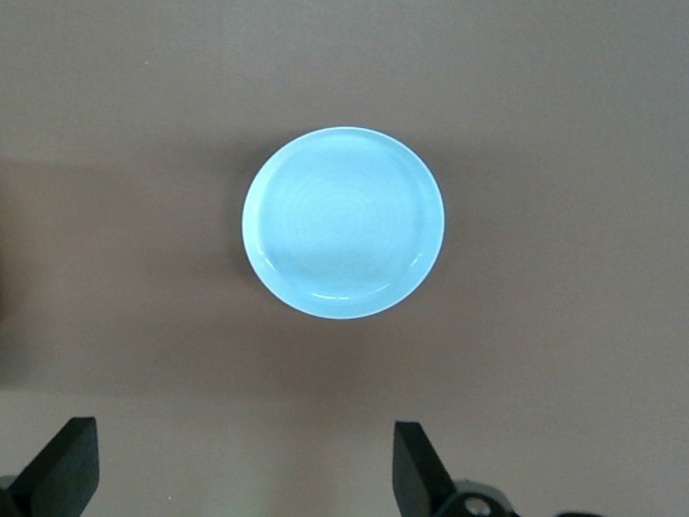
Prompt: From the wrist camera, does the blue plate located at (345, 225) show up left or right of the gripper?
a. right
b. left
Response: a

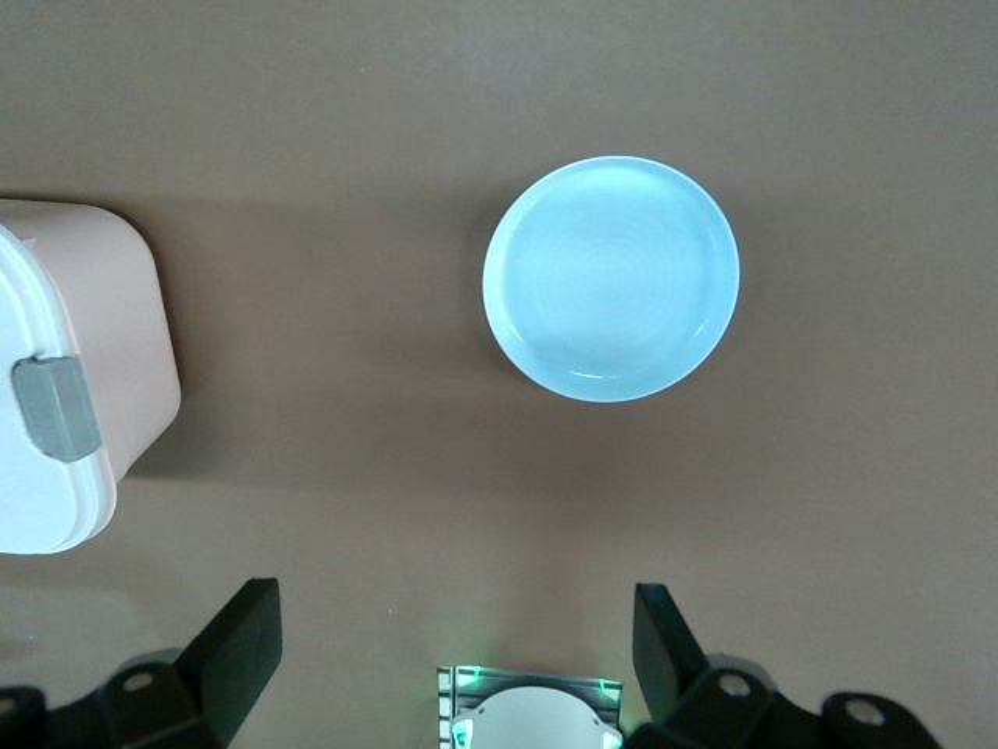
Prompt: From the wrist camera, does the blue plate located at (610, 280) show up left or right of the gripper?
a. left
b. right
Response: b

